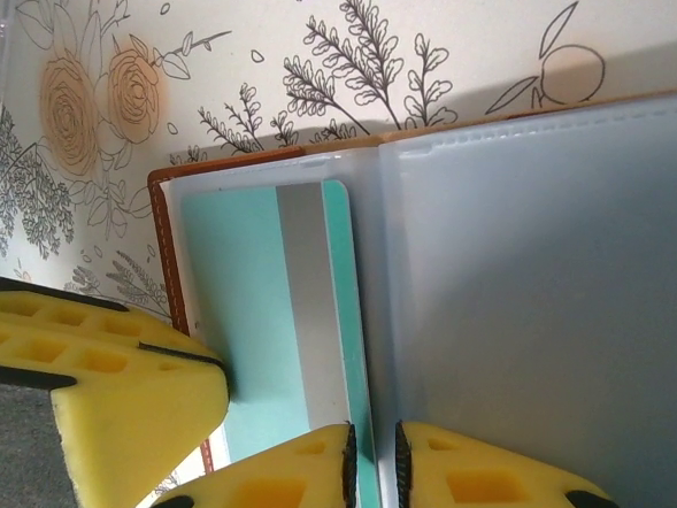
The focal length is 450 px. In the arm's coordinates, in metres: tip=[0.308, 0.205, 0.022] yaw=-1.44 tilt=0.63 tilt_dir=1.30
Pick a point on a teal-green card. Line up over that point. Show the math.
Teal-green card: at (271, 254)
Where the gripper would land: (378, 441)
Error right in the picture ~ -0.026 m
Error up in the picture ~ 0.038 m
Picture right, in the arm's axes = (cos(yaw), sin(yaw)) = (cos(-1.44), sin(-1.44)) = (0.130, -0.991)
Picture up, in the arm's axes = (-sin(yaw), cos(yaw)) = (0.991, 0.130)
Move = error right * picture right + error up * picture up = -0.026 * (0.130, -0.991) + 0.038 * (0.991, 0.130) = (0.034, 0.031) m
Target = tip + move = (0.308, 0.205) + (0.034, 0.031) = (0.342, 0.236) m
Length of the move = sqrt(0.034**2 + 0.031**2) = 0.046 m
Lined up already (within 0.02 m)? 0.046 >= 0.02, so no
